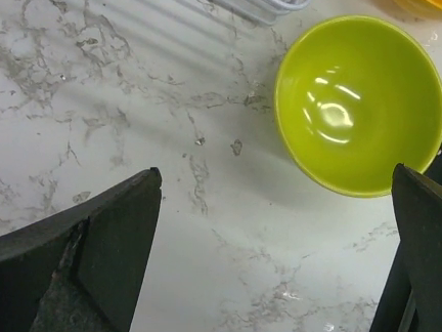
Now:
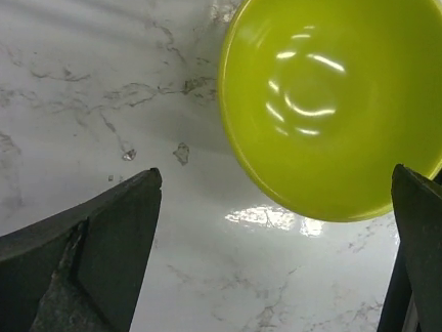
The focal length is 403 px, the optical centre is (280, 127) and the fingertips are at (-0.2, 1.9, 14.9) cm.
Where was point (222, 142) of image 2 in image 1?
[265, 144]
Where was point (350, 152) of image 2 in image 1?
[361, 156]
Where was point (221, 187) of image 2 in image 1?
[260, 177]
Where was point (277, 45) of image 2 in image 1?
[315, 75]
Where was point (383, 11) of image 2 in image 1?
[390, 60]
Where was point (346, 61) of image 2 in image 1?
[362, 93]
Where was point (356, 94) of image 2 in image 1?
[368, 117]
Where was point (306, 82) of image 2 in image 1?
[334, 103]
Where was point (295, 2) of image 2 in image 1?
[330, 47]
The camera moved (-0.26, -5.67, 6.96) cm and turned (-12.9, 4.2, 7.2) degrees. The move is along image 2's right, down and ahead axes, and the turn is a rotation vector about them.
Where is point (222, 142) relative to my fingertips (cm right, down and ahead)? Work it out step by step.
Match in image 1: (265, 144)
Lens distortion: small
Corrected for the turn = (265, 144) rotated by (12.9, -4.2, -7.2) degrees = (231, 56)
Disparity in y = 56 - 142 = -86 px
Pixels from centre = 56 - 127 = -71 px
Depth = (focal length * move down - pixels from centre * move ahead) / disparity = (403 * (-5.67) - (-71) * 6.96) / (-86) = (-2285.01 - (-494.16)) / (-86) = -1790.85 / (-86) = 20.8 cm
Right of the camera = (x - centre x) * depth / focal length = (222 - 280) * 20.8 / 403 = -3.0 cm
Down from the camera = (y - centre y) * depth / focal length = (142 - 127) * 20.8 / 403 = 0.8 cm
Offset = (right, down, depth) - fingertips = (-3.0, 0.8, 20.8) - (-0.2, 1.9, 14.9) = (-2.8, -1.1, 5.9) cm
Would the fingertips close on that exact spot? no
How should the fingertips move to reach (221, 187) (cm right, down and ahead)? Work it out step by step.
Match in image 1: (260, 177)
Lens distortion: small
Corrected for the turn = (260, 177) rotated by (12.9, -4.2, -7.2) degrees = (231, 90)
Disparity in y = 90 - 187 = -97 px
Pixels from centre = 90 - 127 = -37 px
Depth = (focal length * move down - pixels from centre * move ahead) / disparity = (403 * (-5.67) - (-37) * 6.96) / (-97) = (-2285.01 - (-257.52)) / (-97) = -2027.49 / (-97) = 20.9 cm
Right of the camera = (x - centre x) * depth / focal length = (221 - 280) * 20.9 / 403 = -3.1 cm
Down from the camera = (y - centre y) * depth / focal length = (187 - 127) * 20.9 / 403 = 3.1 cm
Offset = (right, down, depth) - fingertips = (-3.1, 3.1, 20.9) - (-0.2, 1.9, 14.9) = (-2.9, 1.2, 6.0) cm
Would the fingertips close on that exact spot? no
